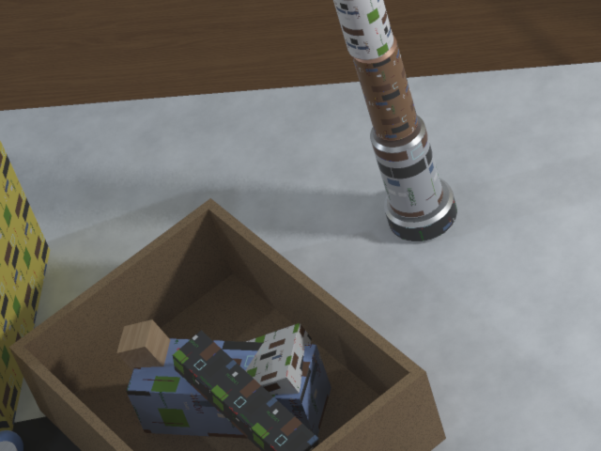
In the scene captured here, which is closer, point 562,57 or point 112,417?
point 112,417

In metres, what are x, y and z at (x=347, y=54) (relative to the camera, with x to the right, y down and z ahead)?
(0.088, -0.315, 4.496)

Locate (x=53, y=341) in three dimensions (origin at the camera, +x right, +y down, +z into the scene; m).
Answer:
(-0.286, 0.135, 2.821)

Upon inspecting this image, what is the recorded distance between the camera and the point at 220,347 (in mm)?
2774

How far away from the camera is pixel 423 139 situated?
283.0cm

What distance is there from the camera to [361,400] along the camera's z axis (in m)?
2.778

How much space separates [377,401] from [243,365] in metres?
0.197

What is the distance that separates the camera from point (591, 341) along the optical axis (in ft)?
9.068

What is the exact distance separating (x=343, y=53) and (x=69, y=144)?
4.552ft

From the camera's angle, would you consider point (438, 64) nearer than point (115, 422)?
No

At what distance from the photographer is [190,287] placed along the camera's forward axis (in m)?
2.923

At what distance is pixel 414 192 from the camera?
9.416 ft

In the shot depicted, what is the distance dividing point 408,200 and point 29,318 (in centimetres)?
48.7

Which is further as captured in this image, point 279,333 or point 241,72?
point 241,72

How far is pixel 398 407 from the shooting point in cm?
263.3

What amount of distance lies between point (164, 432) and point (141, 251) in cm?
21.6

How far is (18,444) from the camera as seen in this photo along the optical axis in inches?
110.87
